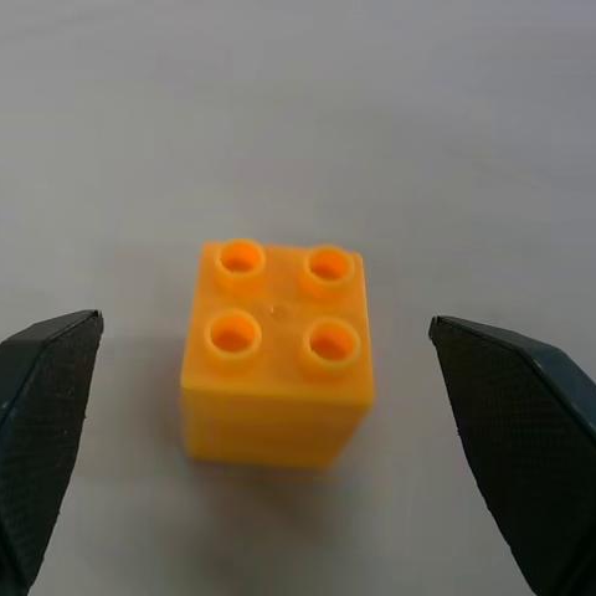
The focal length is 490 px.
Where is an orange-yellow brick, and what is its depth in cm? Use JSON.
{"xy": [278, 354], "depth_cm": 8.7}
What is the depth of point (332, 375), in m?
0.082
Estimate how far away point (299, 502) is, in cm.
10.0
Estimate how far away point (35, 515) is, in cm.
6.5
